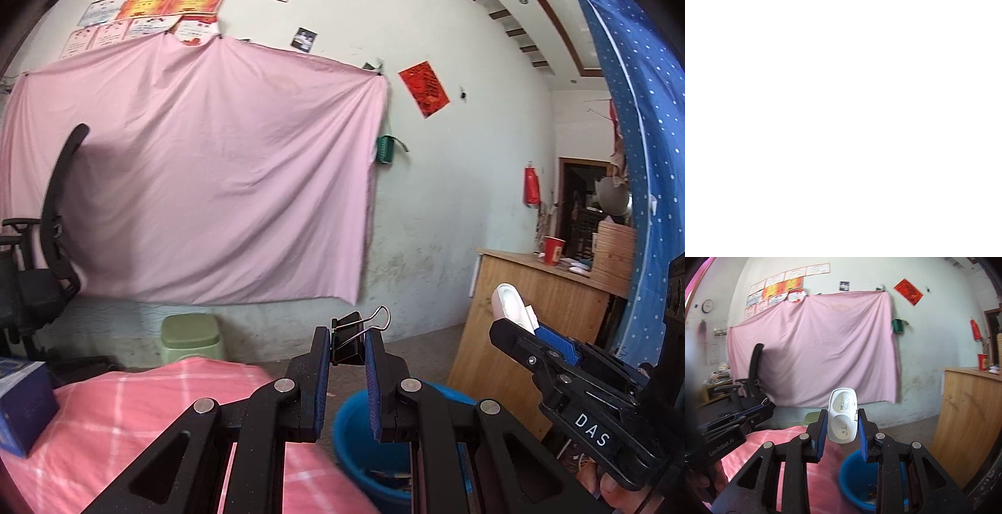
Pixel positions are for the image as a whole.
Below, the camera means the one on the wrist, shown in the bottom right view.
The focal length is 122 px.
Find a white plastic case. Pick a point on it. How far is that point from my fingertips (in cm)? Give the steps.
Where the fingertips would meet: pixel (842, 416), depth ≈ 12.9 cm
White plastic case: pixel (842, 415), depth ≈ 10.0 cm
Forward = object depth − fingertip depth = 10.0 − 12.9 = -2.9 cm
Right of the fingertips ≈ 0.0 cm
Down from the fingertips ≈ -0.9 cm
Straight-line distance = √(forward² + right² + down²) = √((-2.9)² + 0.0² + (-0.9)²) = 3.0 cm
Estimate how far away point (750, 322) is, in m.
0.96
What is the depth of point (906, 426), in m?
1.16
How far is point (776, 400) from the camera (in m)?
1.12
